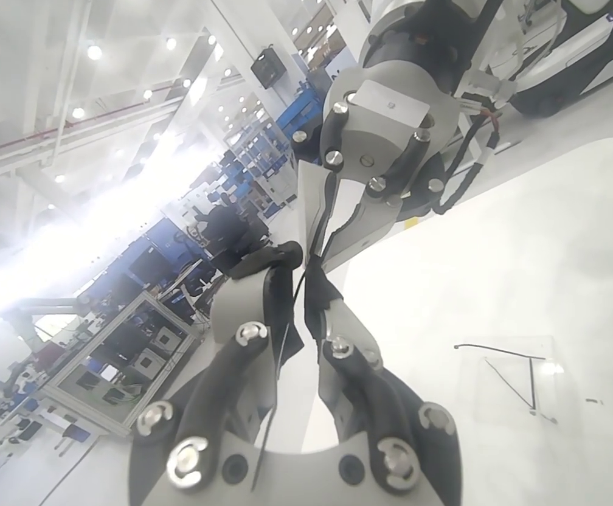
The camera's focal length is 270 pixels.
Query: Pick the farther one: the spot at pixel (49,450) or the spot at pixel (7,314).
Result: The spot at pixel (49,450), I'd say.
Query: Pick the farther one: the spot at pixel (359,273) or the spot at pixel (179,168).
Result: The spot at pixel (179,168), I'd say.
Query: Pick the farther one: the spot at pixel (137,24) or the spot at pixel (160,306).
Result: The spot at pixel (137,24), I'd say.
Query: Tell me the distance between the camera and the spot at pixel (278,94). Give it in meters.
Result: About 7.10 m from the camera.
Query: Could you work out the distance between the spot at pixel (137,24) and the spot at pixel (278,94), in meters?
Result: Straight line: 4.82 m.
